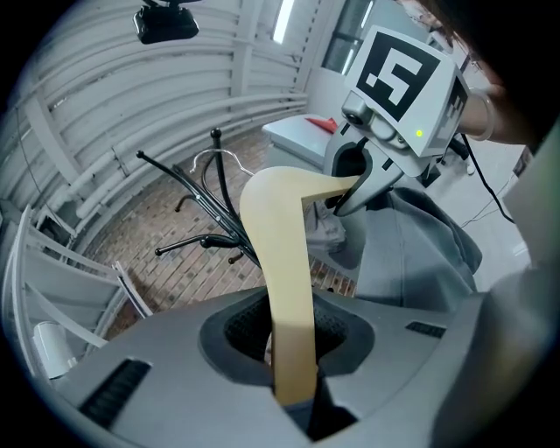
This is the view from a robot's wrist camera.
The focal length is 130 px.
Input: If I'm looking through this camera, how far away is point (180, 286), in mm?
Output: 586 mm
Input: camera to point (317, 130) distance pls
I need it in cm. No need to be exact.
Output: 43 cm
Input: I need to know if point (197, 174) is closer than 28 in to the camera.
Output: no
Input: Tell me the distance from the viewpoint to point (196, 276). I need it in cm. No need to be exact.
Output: 64 cm
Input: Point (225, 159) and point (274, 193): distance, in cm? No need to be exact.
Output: 136 cm
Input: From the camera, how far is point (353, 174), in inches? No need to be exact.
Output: 6 in
